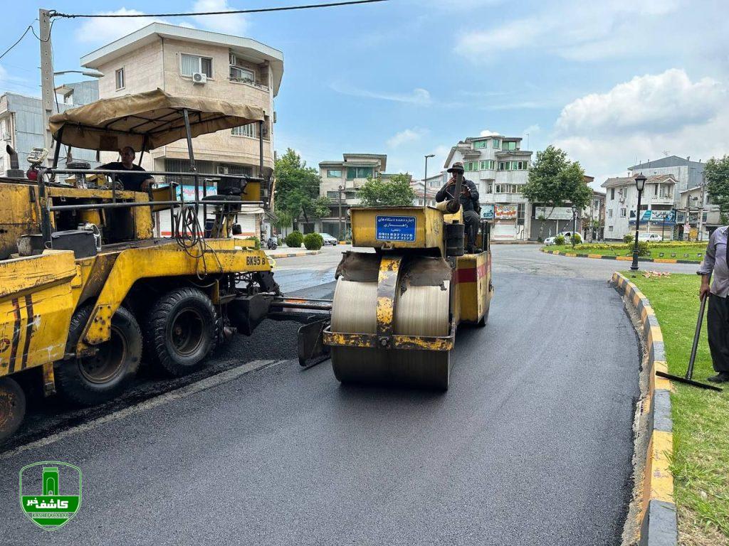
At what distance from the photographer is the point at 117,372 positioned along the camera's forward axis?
4711mm

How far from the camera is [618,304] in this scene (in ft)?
34.5

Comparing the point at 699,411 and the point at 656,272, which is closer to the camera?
the point at 699,411

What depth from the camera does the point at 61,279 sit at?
12.6 ft

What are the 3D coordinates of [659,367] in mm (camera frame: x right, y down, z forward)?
(2928, 943, 5262)

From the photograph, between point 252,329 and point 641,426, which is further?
point 252,329

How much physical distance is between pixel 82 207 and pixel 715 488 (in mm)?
4834

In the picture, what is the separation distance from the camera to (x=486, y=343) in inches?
278

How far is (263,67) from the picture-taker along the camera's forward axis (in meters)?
30.1

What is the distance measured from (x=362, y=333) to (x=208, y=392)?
1593 mm

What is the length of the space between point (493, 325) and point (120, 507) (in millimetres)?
6268

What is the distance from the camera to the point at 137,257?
4.80 metres

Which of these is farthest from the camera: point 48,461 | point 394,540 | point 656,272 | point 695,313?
point 656,272

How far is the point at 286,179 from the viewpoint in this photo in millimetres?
51469

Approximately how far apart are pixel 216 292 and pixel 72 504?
3080 millimetres

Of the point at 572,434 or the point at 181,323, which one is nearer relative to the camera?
the point at 572,434

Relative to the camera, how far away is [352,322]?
4.74 metres

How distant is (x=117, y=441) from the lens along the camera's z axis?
393cm

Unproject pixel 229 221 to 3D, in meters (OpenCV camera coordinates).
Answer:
(-1.64, -0.63, 6.46)

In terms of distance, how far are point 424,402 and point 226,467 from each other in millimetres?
1882

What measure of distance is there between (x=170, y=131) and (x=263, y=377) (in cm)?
370

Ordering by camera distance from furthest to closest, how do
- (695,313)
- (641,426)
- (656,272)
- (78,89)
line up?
(78,89) > (656,272) > (695,313) > (641,426)

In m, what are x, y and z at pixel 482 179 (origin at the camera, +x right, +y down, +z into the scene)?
(12.98, -10.32, 58.44)
